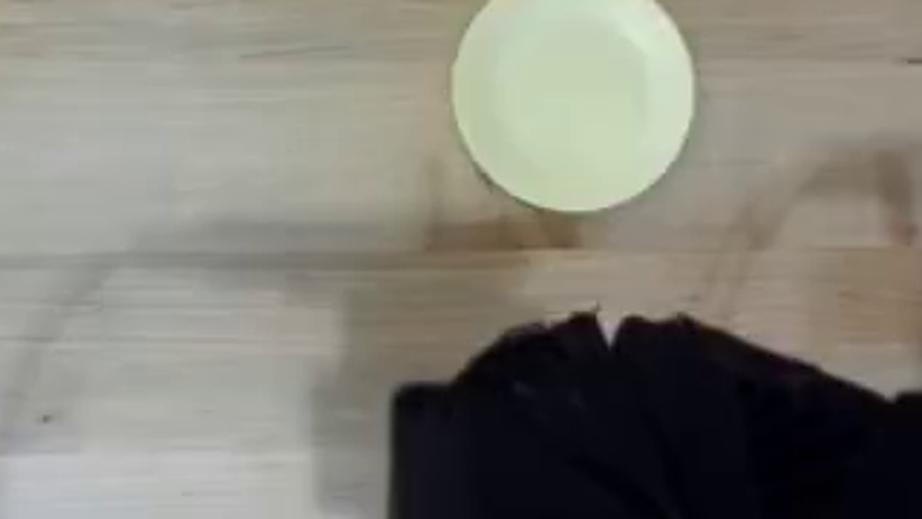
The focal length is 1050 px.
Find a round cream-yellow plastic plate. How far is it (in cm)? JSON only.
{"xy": [571, 64], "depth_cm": 49.9}
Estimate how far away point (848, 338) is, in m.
0.504
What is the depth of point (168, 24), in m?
0.494
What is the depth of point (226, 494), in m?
0.484
